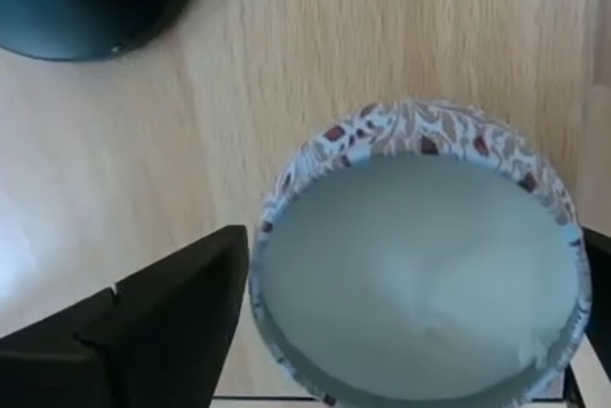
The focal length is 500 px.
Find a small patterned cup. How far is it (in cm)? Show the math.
Location: (419, 265)
Edges: (251, 264), (588, 264)
Apparent size = 588 − 251 = 337 px
Real size ≈ 5.9 cm
Distance from the camera = focal length × real size / apparent size = 500 × 5.9 / 337 = 8.8 cm
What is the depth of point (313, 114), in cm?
10.8
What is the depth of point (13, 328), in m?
0.14
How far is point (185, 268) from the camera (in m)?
0.08
